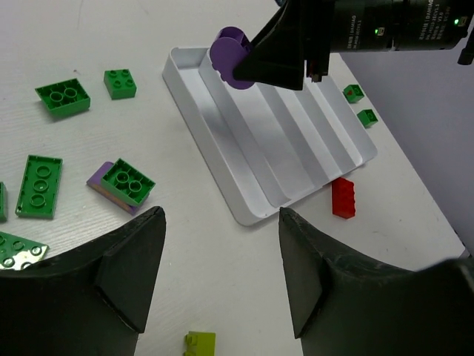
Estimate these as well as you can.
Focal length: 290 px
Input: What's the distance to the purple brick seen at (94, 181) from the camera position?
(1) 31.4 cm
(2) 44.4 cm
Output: 1
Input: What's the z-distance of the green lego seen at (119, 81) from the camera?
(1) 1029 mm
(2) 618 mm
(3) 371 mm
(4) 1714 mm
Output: 3
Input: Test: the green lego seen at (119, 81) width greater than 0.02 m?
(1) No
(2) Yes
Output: 2
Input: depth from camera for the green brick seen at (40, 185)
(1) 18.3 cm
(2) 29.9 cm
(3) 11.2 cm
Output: 2
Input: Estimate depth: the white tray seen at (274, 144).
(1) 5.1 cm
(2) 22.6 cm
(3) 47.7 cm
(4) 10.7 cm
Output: 3
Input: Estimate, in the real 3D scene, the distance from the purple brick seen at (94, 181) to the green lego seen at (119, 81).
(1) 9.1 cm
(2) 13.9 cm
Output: 2
